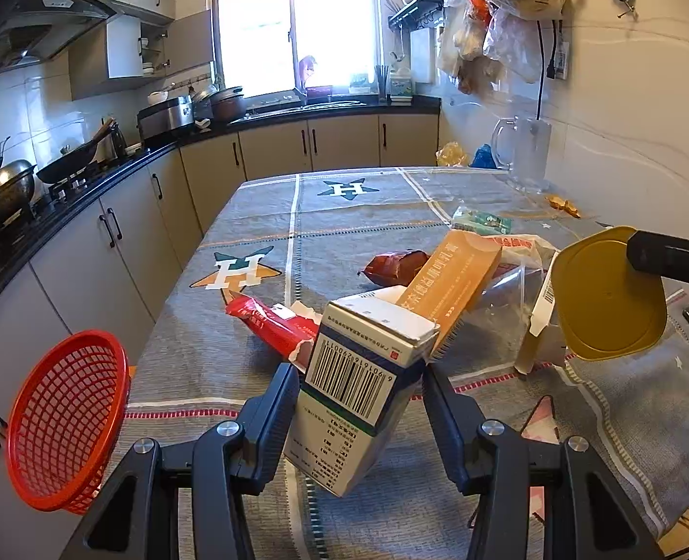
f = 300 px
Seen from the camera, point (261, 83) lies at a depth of 1717 mm.
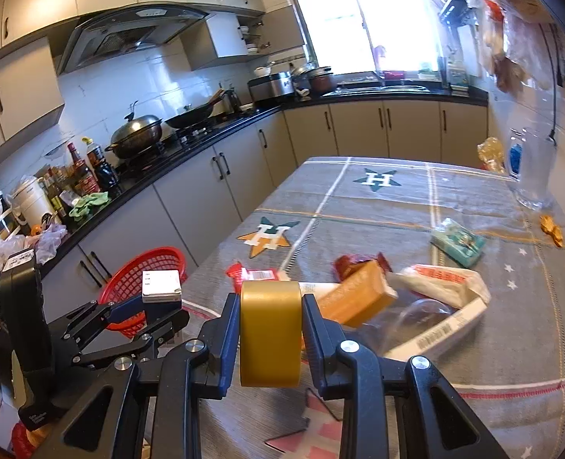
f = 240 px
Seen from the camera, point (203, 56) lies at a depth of 1334 mm.
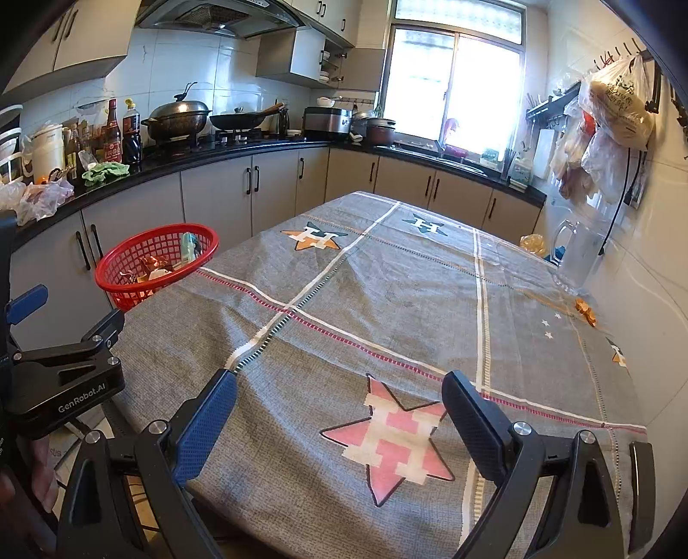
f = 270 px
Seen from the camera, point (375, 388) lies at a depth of 204 mm.
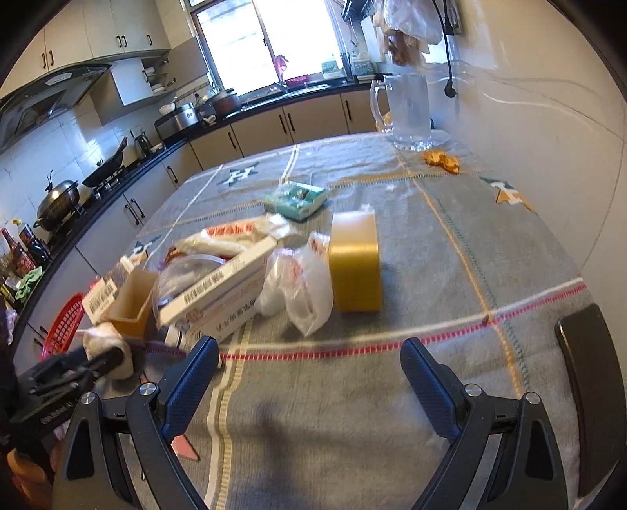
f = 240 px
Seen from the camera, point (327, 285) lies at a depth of 150 mm.
